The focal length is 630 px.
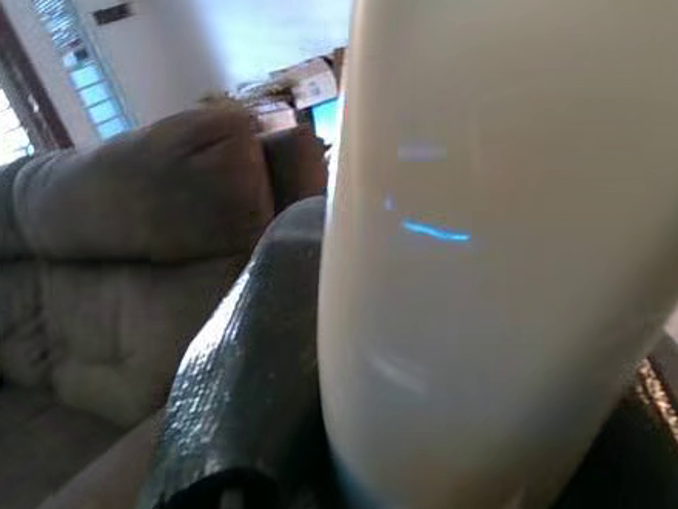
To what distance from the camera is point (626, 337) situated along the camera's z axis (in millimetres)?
62

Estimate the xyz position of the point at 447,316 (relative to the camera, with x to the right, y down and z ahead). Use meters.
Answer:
(0.011, 0.006, 0.064)

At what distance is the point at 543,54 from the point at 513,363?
0.031 meters

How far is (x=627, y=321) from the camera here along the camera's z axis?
0.061 meters

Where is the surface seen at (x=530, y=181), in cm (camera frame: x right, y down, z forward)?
(1.7, -0.7, 5.5)

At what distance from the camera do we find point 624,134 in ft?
0.170

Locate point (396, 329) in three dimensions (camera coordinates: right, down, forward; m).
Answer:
(0.006, 0.008, 0.068)

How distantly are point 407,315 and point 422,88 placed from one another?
24 mm

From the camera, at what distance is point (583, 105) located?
0.169ft

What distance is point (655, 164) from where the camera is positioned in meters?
0.052

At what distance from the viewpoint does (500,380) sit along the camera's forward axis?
0.066 m

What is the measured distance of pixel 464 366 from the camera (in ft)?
0.217

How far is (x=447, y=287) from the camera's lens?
0.063 meters

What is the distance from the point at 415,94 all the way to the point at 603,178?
0.060 ft

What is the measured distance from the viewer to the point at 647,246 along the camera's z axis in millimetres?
56

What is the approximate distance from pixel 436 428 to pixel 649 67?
4.3 cm
